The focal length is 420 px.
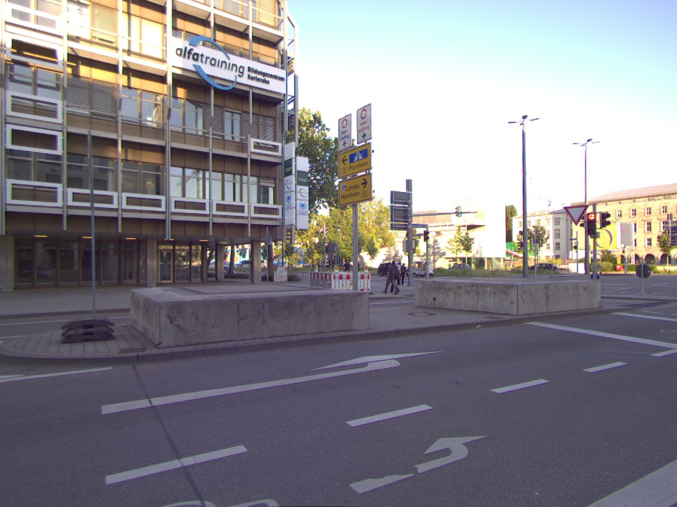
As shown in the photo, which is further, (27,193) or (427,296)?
(27,193)

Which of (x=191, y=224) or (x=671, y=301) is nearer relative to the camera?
(x=671, y=301)

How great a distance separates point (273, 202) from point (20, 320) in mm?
17944

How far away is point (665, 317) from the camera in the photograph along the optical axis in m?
10.9

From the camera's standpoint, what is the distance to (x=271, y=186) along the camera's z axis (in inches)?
1131

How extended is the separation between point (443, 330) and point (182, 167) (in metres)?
21.0

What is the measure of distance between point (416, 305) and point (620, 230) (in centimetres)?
7953

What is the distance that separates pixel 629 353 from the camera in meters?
6.84

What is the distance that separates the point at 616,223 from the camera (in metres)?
75.7

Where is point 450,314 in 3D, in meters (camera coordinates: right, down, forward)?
(2.65, 1.40, 10.02)

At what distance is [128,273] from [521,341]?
1243 inches

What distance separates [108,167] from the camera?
892 inches

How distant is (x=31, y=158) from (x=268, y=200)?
14.3 meters

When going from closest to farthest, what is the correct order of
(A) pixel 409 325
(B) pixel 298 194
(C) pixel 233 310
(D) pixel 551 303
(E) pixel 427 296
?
1. (C) pixel 233 310
2. (A) pixel 409 325
3. (D) pixel 551 303
4. (E) pixel 427 296
5. (B) pixel 298 194

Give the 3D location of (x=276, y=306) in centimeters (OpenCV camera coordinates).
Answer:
(-108, 88, 714)

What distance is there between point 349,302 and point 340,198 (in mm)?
4443

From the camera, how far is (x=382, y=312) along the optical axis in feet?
35.2

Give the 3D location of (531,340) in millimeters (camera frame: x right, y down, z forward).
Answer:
(3453, 1510, 7676)

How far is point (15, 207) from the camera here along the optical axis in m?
18.9

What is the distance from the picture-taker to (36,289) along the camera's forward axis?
21356 millimetres

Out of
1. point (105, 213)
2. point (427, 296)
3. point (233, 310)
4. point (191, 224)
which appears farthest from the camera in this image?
point (191, 224)

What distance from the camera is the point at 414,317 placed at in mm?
9566

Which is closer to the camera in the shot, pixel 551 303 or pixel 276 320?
pixel 276 320
